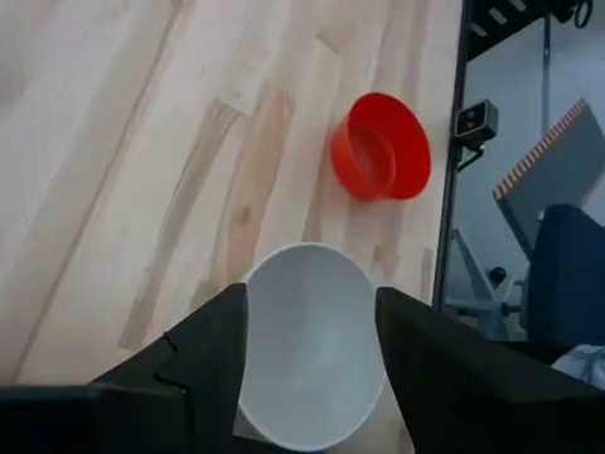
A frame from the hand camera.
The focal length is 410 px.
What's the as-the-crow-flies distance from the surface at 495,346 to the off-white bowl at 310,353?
About 0.334 m.

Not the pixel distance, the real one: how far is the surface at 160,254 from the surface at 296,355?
About 0.158 m.

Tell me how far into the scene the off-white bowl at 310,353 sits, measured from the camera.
About 0.392 m.

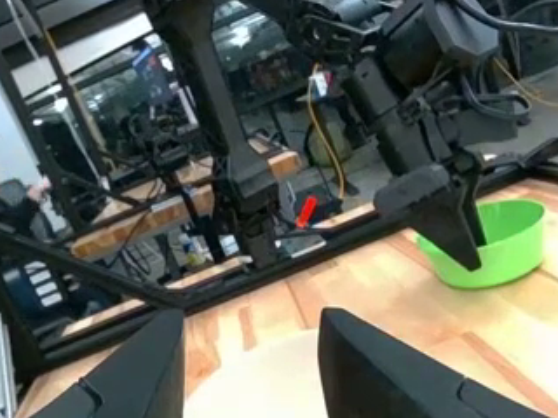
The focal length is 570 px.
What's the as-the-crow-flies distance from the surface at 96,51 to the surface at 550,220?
About 3.524 m.

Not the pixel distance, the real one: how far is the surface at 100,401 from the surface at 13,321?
About 0.765 m.

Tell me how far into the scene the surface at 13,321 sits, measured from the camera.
About 0.736 m.

